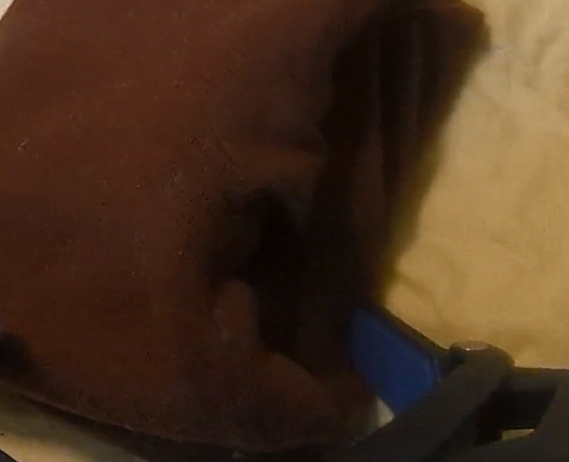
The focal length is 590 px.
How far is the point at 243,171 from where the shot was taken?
0.140m

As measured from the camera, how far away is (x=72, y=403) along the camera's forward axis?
0.122m

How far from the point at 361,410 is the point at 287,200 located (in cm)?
5.2

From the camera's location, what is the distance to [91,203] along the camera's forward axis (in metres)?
0.147

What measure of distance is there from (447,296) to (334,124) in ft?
0.189

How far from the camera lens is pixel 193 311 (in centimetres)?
12.9

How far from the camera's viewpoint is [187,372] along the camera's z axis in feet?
0.401

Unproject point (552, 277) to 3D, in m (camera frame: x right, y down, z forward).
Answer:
(0.074, 0.014, 0.149)

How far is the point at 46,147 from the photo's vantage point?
16.4 cm

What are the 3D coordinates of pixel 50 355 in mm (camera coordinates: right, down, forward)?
(-53, 30, 127)

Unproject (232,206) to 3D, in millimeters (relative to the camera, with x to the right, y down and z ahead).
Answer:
(-12, -6, 137)

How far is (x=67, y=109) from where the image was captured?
17.2 centimetres

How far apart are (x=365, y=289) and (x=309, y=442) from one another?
41 millimetres

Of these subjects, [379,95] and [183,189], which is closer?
[183,189]

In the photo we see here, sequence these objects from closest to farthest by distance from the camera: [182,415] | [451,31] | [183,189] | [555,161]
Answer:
1. [182,415]
2. [183,189]
3. [555,161]
4. [451,31]

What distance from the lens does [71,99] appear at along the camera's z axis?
0.573 feet

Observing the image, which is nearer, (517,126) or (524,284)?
(524,284)

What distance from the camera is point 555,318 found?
0.144 meters

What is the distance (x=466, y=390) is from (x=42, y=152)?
135mm

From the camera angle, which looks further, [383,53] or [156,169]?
[383,53]

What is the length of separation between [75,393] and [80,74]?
10.9 cm

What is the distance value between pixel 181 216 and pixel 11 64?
0.114m

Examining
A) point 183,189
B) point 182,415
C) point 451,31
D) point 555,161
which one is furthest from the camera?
point 451,31
